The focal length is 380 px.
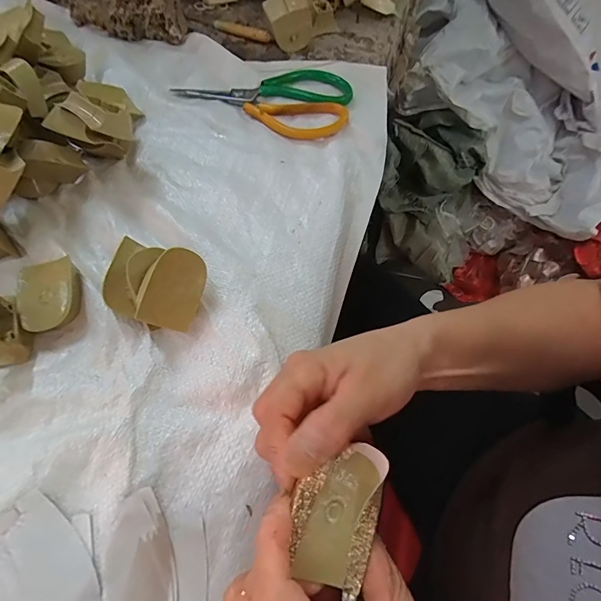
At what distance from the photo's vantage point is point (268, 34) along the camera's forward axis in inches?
18.23

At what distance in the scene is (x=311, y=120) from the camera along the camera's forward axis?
408mm

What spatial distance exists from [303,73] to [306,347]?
31.8cm

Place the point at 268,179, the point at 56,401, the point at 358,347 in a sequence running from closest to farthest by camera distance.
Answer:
the point at 358,347, the point at 56,401, the point at 268,179

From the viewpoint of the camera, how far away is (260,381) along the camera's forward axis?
27.2cm

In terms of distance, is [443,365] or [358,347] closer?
[358,347]

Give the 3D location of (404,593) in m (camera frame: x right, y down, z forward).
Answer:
(0.047, 0.130, 0.171)

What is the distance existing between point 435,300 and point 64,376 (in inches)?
40.69

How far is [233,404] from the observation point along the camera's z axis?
0.882 feet

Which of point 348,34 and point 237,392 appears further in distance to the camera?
point 348,34

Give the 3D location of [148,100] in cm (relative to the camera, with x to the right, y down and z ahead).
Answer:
(-16.3, -21.5, 41.1)

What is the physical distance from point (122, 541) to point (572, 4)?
3.683 feet

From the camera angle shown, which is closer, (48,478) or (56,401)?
(48,478)

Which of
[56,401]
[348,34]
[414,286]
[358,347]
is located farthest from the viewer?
[414,286]

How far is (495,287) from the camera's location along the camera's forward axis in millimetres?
1111

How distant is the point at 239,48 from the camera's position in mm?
476

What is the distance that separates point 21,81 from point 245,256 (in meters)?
0.251

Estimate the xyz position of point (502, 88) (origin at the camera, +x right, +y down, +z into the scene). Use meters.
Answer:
(0.445, -0.467, 0.845)

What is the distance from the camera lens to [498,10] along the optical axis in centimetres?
82.7

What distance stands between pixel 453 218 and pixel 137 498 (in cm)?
93.7

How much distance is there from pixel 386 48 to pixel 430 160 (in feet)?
1.158

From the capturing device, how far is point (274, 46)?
0.468 metres

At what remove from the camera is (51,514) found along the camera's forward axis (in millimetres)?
229
